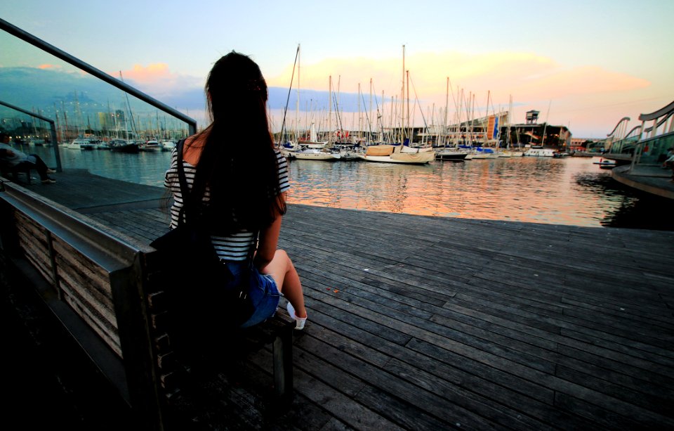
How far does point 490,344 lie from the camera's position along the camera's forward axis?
203 cm

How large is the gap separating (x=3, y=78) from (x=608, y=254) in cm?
832

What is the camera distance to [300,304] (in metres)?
2.06

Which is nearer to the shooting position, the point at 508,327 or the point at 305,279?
the point at 508,327

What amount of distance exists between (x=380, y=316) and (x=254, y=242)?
1290mm

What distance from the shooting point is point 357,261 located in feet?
11.2

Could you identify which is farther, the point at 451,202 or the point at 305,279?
the point at 451,202

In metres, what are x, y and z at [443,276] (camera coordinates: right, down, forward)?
(1.05, 0.60, 3.06)

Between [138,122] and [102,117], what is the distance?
0.49 meters

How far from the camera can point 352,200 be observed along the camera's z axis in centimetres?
1552

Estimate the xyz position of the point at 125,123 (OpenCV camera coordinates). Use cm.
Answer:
(-339, -147, 498)

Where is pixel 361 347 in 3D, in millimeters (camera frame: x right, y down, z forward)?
(154, 840, 1977)

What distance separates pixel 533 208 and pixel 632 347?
14.0 m

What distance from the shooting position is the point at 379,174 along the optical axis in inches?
1096

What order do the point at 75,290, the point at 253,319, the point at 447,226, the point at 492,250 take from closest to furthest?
the point at 253,319 < the point at 75,290 < the point at 492,250 < the point at 447,226

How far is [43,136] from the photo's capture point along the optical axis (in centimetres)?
529

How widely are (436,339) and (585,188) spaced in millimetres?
24690

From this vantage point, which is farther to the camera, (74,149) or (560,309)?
(74,149)

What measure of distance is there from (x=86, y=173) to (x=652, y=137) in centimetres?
3024

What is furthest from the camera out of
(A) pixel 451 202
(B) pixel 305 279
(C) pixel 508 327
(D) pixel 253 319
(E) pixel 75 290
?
(A) pixel 451 202

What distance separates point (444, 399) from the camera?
1.58 metres

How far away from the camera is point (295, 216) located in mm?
5348

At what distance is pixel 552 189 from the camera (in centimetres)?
2042
